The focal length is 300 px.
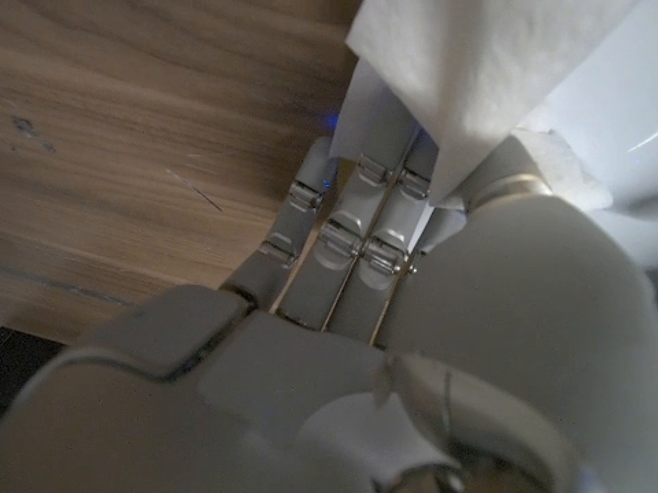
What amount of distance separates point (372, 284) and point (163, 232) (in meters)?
0.154

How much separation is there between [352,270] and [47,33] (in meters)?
0.152

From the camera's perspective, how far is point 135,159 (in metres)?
0.170

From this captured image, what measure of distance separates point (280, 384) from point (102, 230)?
21.5 cm

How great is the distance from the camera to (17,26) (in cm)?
14.2

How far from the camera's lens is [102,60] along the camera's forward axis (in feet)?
0.457

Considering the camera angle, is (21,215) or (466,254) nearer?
(466,254)

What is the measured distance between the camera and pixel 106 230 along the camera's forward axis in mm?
220

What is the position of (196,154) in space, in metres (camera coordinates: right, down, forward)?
(-0.061, -0.040, 0.155)

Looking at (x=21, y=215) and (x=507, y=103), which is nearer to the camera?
(x=507, y=103)

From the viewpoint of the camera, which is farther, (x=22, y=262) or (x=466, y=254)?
(x=22, y=262)

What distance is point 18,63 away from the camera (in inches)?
6.07

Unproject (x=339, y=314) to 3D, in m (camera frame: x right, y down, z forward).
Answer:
(0.004, 0.020, 0.098)

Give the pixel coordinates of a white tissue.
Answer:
(484,69)

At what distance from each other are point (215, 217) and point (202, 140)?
0.141 ft

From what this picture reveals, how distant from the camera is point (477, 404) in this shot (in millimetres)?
44

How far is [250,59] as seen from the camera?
117 mm

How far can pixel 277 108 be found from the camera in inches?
4.98
